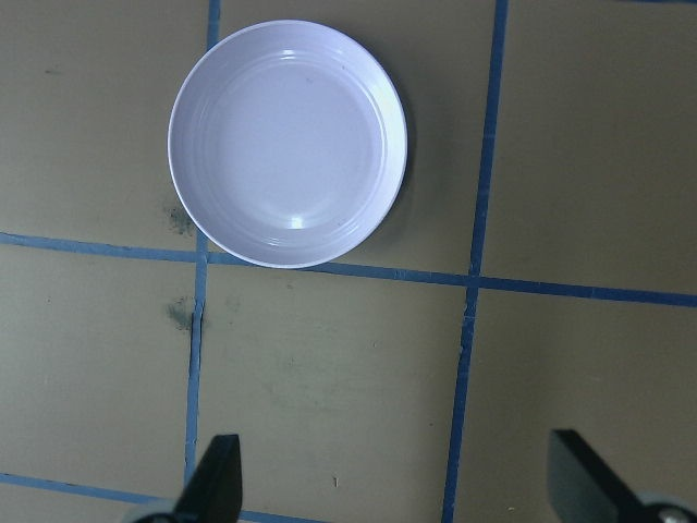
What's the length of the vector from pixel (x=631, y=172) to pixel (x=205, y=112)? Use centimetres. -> approx. 35.3cm
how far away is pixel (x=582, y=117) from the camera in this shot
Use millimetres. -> approx. 405mm
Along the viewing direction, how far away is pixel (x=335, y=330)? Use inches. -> approx. 17.4in
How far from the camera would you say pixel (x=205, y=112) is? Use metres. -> approx. 0.426m
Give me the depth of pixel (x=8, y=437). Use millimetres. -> approx. 487mm
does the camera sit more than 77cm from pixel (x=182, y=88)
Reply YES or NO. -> NO
